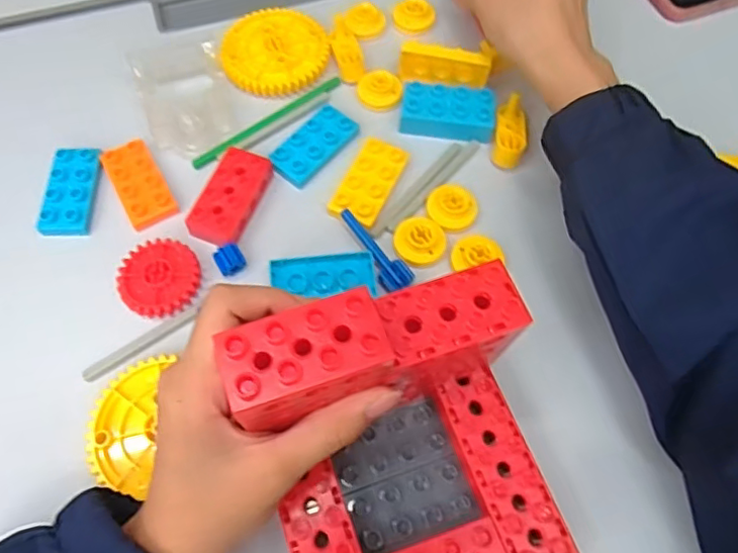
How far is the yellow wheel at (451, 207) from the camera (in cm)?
37.8
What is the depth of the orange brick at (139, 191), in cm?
38.7
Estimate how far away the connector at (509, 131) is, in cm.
40.1
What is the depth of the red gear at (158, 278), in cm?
35.8
